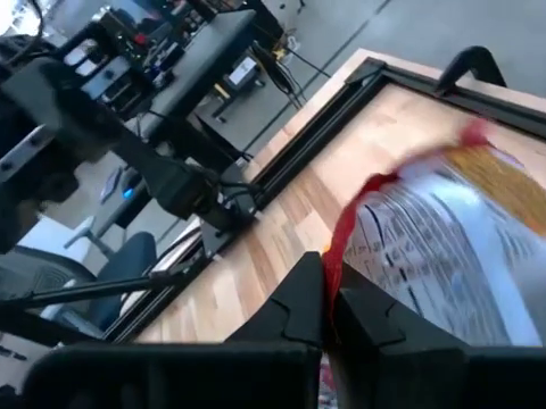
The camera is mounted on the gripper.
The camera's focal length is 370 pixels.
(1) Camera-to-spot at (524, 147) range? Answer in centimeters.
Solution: 36.5
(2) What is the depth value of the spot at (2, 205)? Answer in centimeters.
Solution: 21.0
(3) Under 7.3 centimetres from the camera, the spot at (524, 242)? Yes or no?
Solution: No
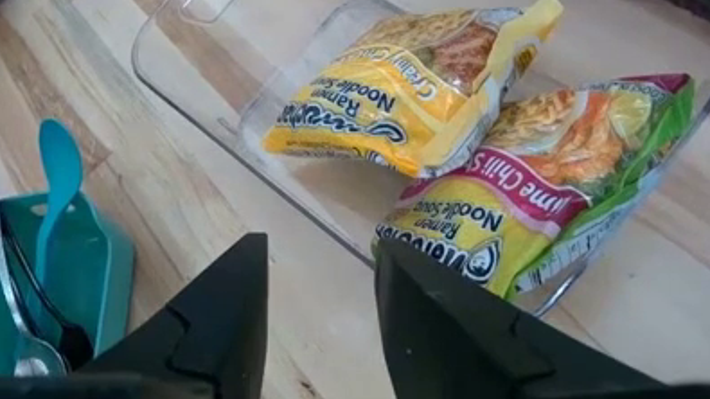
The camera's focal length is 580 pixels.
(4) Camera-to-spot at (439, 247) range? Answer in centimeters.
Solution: 25.8
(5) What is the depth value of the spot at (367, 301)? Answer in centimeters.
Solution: 33.6
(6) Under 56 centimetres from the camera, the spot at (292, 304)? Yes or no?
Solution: Yes
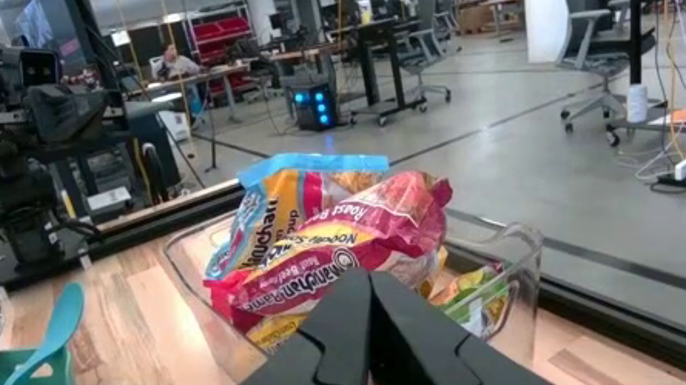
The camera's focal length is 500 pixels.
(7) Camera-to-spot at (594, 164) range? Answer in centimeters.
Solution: 303.8
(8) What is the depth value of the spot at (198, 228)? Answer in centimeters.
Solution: 71.0
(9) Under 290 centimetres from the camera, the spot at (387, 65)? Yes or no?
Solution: No
